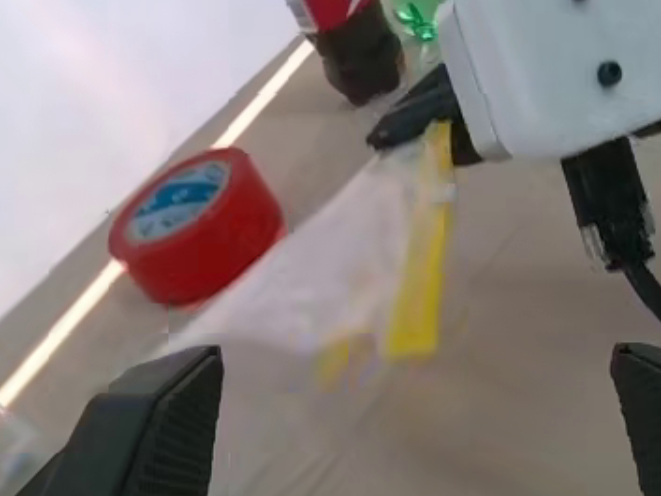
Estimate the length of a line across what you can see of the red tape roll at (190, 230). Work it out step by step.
Actual size ≈ 11.2 cm
Endpoints: (133, 279), (258, 174)
Apparent size = √((258 - 133)² + (279 - 174)²) = 163 px
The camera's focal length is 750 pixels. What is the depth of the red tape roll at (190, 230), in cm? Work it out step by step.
Distance from the camera = focal length · actual size / apparent size = 750 · 11.2 / 163 = 51.5 cm
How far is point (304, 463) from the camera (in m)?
0.346
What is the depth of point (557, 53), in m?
0.168
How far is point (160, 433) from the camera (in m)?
0.074
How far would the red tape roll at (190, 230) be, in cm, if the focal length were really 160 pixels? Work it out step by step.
Distance from the camera = focal length · actual size / apparent size = 160 · 11.2 / 163 = 11.0 cm
